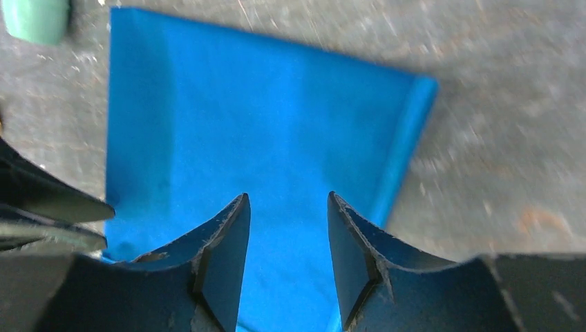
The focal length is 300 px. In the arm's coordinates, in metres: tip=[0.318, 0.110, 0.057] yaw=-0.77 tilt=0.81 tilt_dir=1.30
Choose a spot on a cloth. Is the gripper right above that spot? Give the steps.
Cloth: pixel (259, 115)
Where the gripper would land: (324, 179)
Gap right in the picture ~ -0.048 m
Gap up in the picture ~ 0.040 m
Picture right, in the arm's axes = (cos(yaw), sin(yaw)) = (cos(-0.77), sin(-0.77)) = (0.718, -0.696)
Picture up, in the arm's axes = (-sin(yaw), cos(yaw)) = (0.696, 0.718)
Move = gap right * picture right + gap up * picture up = -0.048 * (0.718, -0.696) + 0.040 * (0.696, 0.718) = (-0.007, 0.062) m
New position = tip + move = (0.318, 0.110) + (-0.007, 0.062) = (0.311, 0.172) m
Length of the move = sqrt((-0.007)**2 + 0.062**2) = 0.062 m
Lined up (within 0.02 m)? 0.062 >= 0.02, so no
